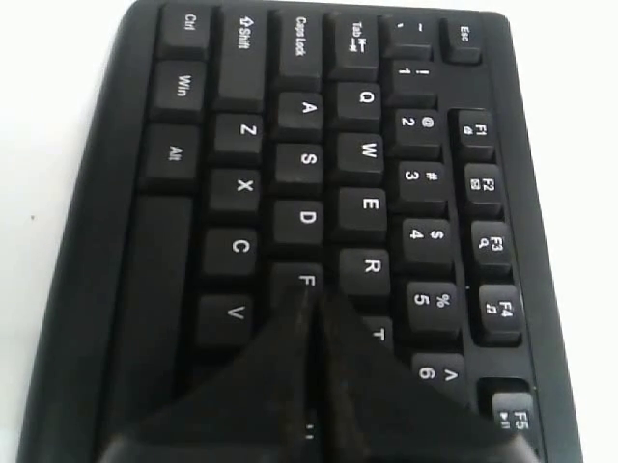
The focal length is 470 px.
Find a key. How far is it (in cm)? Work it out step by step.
Position in the image: (238, 94)
Opposite edges: (219, 57), (264, 59)
Size in the image = sqrt((264 - 219)^2 + (59 - 57)^2) = 45 px
Actual size ≈ 1.5 cm
Depth = focal length * actual size / size in the image = 470 * 1.5 / 45 = 15.7 cm
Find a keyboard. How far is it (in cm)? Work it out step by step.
Position in the image: (277, 145)
Opposite edges: (65, 231), (543, 231)
Size in the image = 543 - 65 = 478 px
Actual size ≈ 14.2 cm
Depth = focal length * actual size / size in the image = 470 * 14.2 / 478 = 14.0 cm
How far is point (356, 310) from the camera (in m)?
0.132
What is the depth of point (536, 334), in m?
0.134
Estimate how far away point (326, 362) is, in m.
0.087
